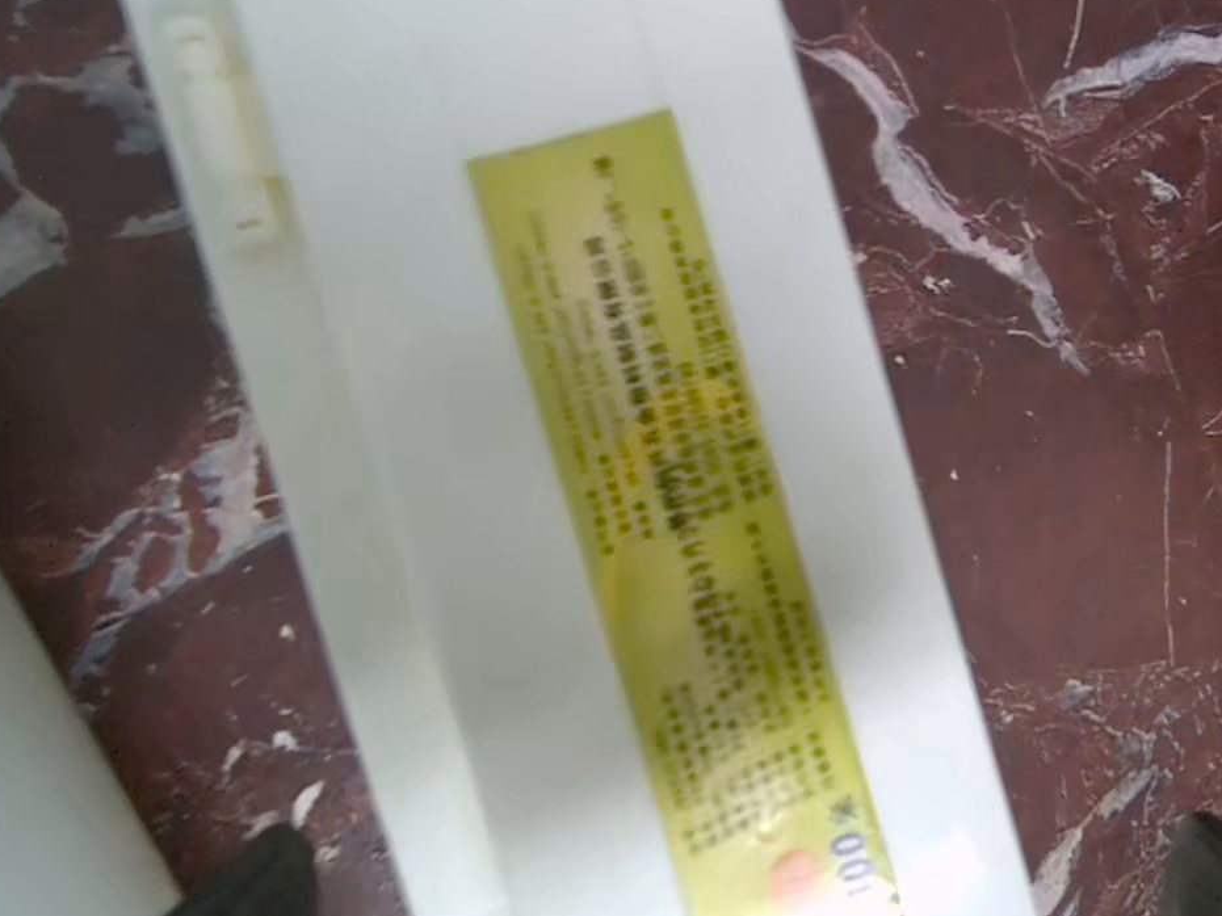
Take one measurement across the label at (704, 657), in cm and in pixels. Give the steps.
Physical span ≈ 2.9 cm
Edges: (622, 681), (819, 624)
Apparent span = √((819 − 622)² + (681 − 624)²) = 205 px
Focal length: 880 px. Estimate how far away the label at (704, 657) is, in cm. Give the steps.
Depth = focal length × physical span ÷ apparent span = 880 × 2.9 ÷ 205 = 12.4 cm
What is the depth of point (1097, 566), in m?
0.255
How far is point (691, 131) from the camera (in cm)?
12.9
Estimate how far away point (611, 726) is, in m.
0.122
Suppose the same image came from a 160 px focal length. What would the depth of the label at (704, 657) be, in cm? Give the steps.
Depth = focal length × physical span ÷ apparent span = 160 × 2.9 ÷ 205 = 2.3 cm
